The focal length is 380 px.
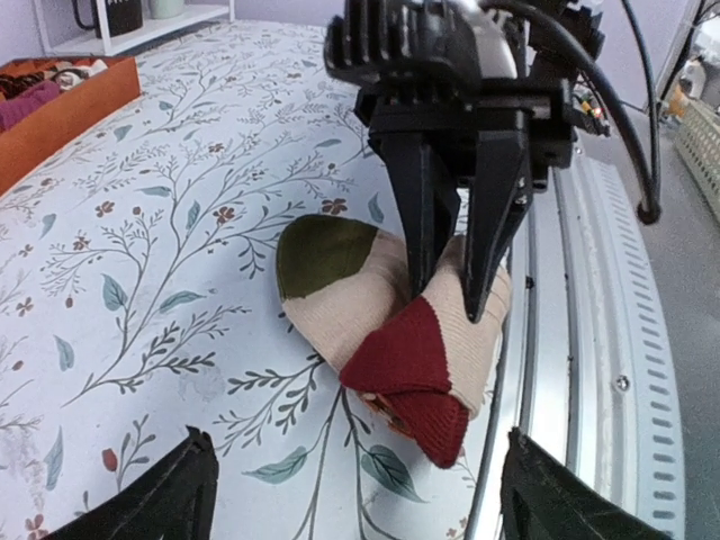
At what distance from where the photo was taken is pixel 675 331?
20.5cm

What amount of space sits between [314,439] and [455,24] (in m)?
0.158

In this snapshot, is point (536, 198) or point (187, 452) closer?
point (187, 452)

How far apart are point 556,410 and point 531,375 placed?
0.92 inches

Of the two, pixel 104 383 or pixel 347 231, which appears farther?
pixel 347 231

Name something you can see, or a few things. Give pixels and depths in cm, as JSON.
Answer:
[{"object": "socks", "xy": [360, 309], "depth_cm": 17.6}]

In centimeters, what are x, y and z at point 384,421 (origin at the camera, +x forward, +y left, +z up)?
(16.1, -1.2, -6.9)

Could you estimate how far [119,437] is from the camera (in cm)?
13.9

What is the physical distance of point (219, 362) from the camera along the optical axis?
17.1 cm

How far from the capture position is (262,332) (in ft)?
0.609

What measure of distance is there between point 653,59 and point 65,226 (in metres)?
0.840

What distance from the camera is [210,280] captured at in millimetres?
203

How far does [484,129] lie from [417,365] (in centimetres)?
9.3

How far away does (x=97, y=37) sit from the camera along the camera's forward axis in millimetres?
452

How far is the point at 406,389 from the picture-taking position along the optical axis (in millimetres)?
116

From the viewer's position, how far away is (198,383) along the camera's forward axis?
6.41 inches

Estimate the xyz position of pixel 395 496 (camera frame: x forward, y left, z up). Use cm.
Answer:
(13.8, -1.6, -9.5)

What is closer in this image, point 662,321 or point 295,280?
point 295,280
